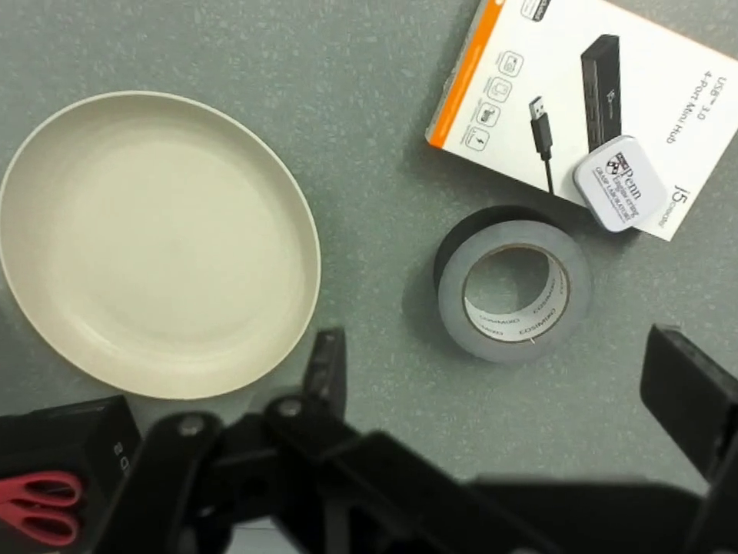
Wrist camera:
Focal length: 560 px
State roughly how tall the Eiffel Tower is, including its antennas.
About 330 metres

So how far away from us is the point at (255, 508) in this picture? Tell me briefly.
About 11.6 cm from the camera.

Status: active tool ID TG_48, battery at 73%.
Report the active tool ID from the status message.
The active tool ID is TG_48.

In this picture, how far from the camera is the black tape seen at (451, 302)? Tell me briefly.
Depth: 42.2 cm.

From this vantage point, how far off is the point at (425, 94)? Tell me briefly.
42.3 cm.

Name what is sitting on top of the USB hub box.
A small white rounded square item with Penn Engineering printed on it is on the USB hub box.

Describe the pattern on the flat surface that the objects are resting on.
The surface has a fine pattern of small pale speckles.

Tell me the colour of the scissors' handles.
The scissors' handles are red.

